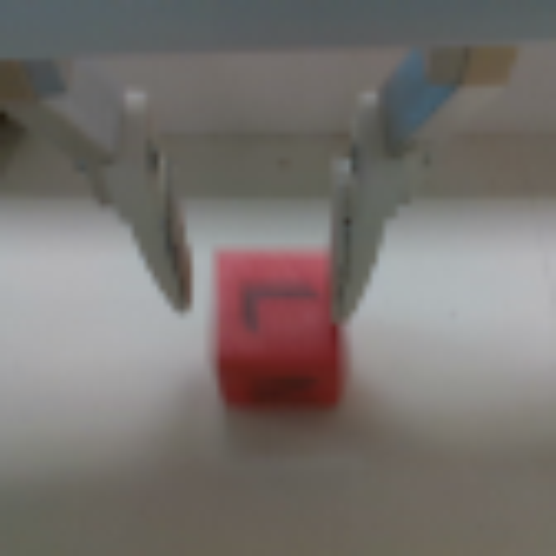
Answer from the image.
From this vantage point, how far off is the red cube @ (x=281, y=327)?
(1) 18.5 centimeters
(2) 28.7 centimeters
1
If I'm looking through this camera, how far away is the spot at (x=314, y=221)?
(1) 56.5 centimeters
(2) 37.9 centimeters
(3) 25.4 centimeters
3
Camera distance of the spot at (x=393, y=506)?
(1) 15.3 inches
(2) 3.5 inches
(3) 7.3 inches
3
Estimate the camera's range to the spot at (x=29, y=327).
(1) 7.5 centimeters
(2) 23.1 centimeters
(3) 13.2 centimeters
2
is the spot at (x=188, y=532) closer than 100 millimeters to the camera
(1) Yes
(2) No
2
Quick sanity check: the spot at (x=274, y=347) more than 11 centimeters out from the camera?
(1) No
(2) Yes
2
